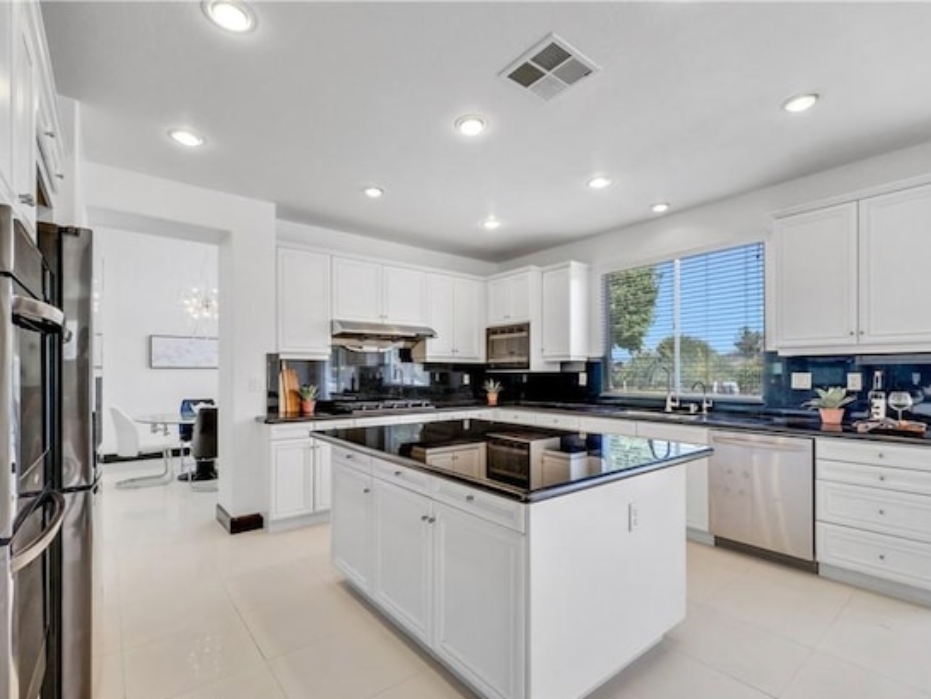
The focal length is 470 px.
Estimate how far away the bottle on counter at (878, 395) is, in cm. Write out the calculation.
Endpoints: (877, 369), (877, 421)
Physical span ≈ 33.1 cm
Span in pixels = 421 − 369 = 52 px
Depth = focal length × physical span ÷ span in pixels = 470 × 33.1 ÷ 52 = 299.2 cm
